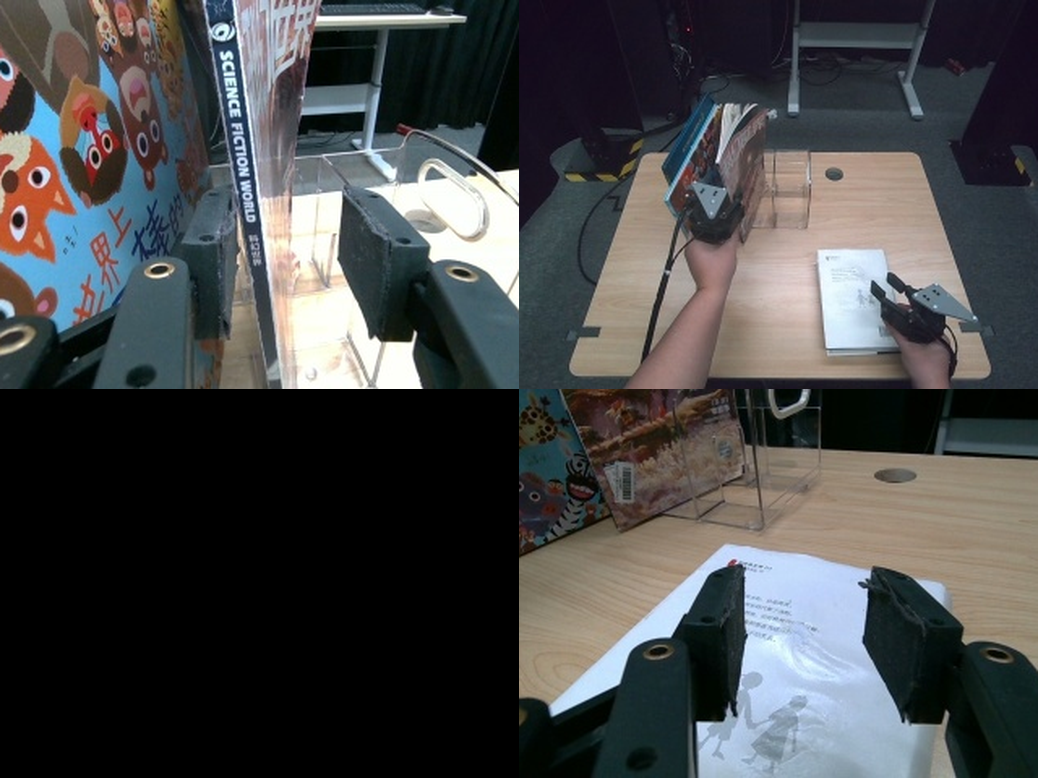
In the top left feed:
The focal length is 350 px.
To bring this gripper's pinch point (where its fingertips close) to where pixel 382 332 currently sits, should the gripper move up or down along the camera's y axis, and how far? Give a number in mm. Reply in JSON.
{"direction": "down", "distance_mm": 24}

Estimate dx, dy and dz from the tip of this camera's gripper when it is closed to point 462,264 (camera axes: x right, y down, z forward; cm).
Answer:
(3.2, 0.6, -4.3)

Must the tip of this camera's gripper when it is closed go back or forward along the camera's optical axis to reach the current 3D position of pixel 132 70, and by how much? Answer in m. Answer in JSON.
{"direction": "forward", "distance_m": 0.040}

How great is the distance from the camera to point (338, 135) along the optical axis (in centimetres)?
219.2

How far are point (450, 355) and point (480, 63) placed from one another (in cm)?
259.1

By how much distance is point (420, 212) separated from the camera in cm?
43.7

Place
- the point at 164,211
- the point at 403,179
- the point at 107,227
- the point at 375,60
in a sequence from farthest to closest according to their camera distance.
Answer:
the point at 375,60, the point at 403,179, the point at 164,211, the point at 107,227

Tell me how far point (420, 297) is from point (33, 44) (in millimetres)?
113

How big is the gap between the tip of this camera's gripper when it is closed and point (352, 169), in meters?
0.22

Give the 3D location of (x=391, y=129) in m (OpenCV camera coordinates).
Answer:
(0.846, -0.421, 2.253)

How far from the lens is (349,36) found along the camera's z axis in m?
1.77

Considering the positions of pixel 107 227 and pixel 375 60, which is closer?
pixel 107 227

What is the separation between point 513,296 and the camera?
33.0 cm

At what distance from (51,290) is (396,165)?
29.5cm

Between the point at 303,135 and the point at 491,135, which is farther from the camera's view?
the point at 303,135

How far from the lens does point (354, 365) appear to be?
0.892 feet

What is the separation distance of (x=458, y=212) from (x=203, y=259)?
1.484ft

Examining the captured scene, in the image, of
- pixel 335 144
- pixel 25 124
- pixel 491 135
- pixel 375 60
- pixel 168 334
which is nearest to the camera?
pixel 168 334

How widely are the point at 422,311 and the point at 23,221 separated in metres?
0.09

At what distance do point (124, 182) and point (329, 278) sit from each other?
10.03 inches

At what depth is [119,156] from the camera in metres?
0.14

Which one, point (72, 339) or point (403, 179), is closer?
point (72, 339)

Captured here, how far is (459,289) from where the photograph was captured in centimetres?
6.3

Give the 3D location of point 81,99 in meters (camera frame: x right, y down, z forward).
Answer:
(-0.058, -0.031, 0.114)

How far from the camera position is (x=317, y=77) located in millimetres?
1849

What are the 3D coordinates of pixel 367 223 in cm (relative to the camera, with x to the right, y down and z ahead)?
(2.6, 0.7, 8.5)

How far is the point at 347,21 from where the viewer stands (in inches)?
52.64
